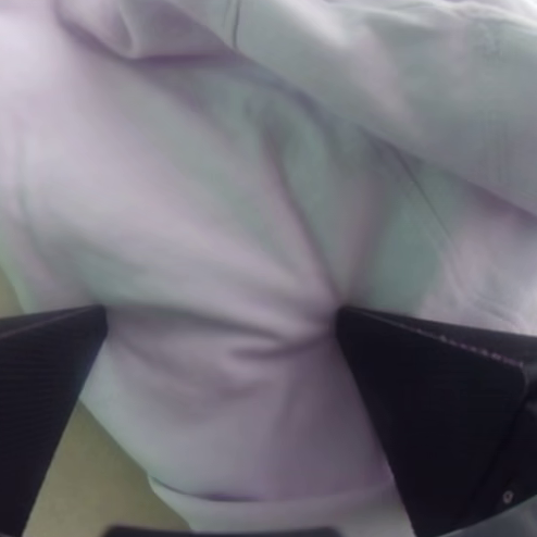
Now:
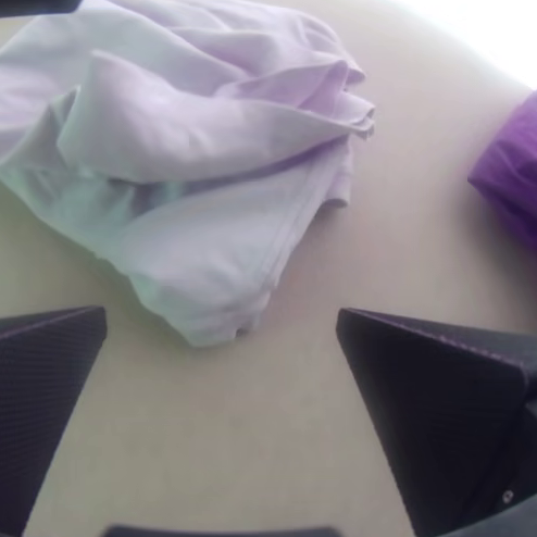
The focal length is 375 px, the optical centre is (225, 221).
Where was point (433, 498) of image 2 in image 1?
on the gripper
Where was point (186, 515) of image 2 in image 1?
out of view
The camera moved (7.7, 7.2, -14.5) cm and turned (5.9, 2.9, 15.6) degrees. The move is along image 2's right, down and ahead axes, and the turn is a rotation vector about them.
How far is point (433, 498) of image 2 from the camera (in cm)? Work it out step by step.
Same point in image 1: it moves with the camera, so can't triangulate
Estimated depth ≈ 5.4 cm
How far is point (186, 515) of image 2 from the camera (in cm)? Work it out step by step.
Same point in image 1: out of view, so can't triangulate
Estimated depth ≈ 20.4 cm
